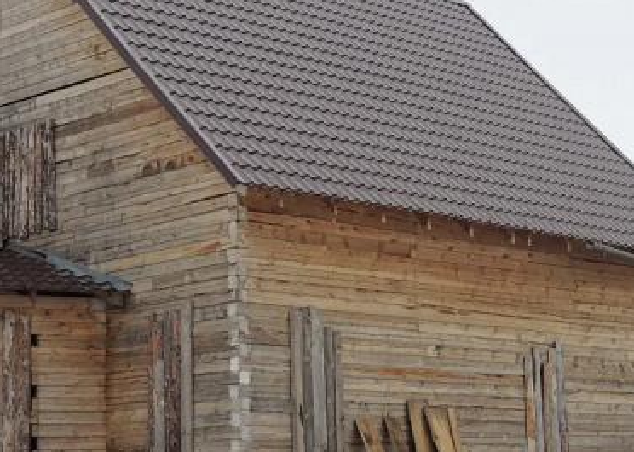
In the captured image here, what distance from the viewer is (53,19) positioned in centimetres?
2201

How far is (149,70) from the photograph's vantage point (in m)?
19.9

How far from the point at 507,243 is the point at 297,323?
4.42 meters

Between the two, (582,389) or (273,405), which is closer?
(273,405)

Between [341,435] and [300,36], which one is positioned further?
[300,36]

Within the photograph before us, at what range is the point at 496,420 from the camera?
22262 mm

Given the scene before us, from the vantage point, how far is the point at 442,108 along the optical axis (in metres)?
24.9

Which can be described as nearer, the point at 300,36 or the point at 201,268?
the point at 201,268

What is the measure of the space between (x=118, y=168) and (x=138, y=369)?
2560 mm

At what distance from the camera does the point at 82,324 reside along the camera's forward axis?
20282mm

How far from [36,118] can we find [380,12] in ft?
22.8

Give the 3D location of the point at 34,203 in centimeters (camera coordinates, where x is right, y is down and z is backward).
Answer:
(-361, -28, -2179)

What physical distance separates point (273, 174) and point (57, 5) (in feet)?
14.7

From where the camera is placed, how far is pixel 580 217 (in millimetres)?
24425

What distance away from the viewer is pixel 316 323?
1995 cm

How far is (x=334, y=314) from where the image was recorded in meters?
20.3

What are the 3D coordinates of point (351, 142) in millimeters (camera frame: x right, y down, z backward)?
(448, -1071, -21643)

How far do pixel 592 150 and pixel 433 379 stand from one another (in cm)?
732

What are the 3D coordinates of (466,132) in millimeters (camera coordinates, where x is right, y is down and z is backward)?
(2181, -1371, -24630)

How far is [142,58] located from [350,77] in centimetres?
426

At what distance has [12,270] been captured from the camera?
20.2 meters
